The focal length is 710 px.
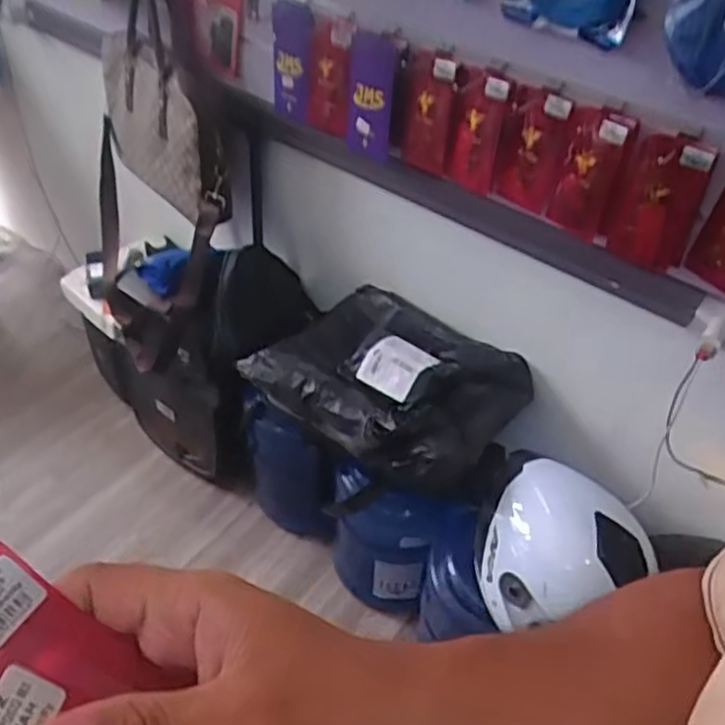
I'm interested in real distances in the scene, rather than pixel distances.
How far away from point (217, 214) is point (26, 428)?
84.2 cm

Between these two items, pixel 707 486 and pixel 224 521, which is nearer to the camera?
pixel 707 486

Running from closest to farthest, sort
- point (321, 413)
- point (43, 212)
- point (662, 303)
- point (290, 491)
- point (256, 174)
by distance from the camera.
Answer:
point (662, 303)
point (321, 413)
point (256, 174)
point (290, 491)
point (43, 212)

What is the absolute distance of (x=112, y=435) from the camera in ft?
5.582

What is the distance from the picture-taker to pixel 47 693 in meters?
0.219

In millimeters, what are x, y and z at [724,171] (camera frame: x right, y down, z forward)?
(435, -229, 850)

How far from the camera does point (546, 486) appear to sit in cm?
107.5

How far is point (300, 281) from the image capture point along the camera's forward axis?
1.423 meters

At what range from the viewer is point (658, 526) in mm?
1183

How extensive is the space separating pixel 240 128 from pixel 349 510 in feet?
2.327

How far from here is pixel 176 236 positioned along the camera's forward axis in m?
1.594

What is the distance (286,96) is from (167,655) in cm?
100.9

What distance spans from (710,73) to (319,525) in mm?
1111

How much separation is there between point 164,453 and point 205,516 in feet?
0.707

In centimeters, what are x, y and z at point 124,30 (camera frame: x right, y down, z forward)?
(-38.7, -54.0, 114.9)

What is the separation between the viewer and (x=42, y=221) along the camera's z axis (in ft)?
6.375

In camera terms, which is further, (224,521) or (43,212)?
(43,212)

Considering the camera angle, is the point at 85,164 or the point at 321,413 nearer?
the point at 321,413

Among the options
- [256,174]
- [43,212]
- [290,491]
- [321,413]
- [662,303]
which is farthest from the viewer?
[43,212]

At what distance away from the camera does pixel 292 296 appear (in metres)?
1.416

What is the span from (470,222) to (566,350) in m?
0.266

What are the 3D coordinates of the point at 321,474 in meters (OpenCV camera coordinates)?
(-0.080, 0.218, 1.381)

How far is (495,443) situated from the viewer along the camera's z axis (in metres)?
1.289
